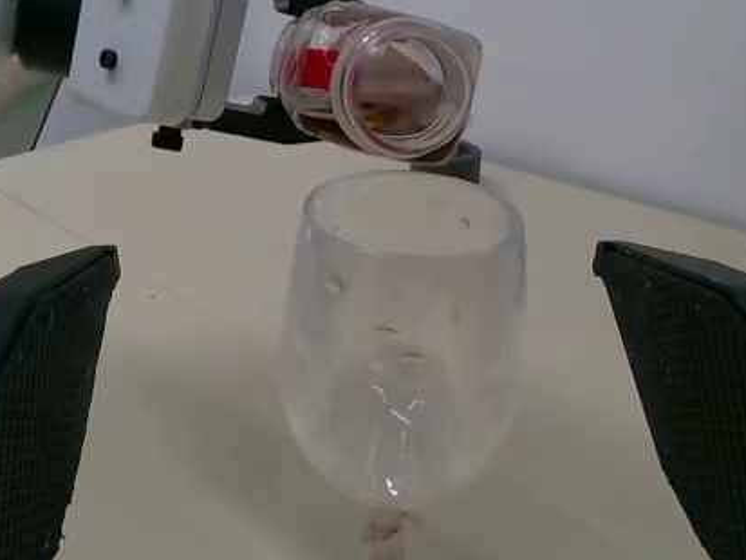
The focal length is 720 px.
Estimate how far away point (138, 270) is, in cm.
50.2
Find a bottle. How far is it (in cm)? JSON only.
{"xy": [378, 82], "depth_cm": 20.9}
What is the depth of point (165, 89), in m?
0.19
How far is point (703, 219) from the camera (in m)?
0.59
